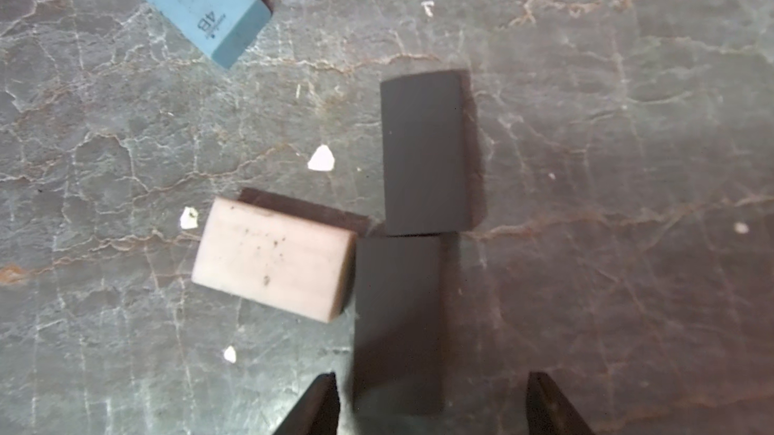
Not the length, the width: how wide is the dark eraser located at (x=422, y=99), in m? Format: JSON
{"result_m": 0.024}
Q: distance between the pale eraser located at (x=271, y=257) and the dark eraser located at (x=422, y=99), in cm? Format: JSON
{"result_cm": 6.2}
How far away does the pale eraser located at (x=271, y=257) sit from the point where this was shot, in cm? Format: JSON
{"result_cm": 10.3}
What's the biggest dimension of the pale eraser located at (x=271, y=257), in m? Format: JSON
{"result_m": 0.046}
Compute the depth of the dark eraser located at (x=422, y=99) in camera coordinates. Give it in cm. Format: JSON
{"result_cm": 10.6}
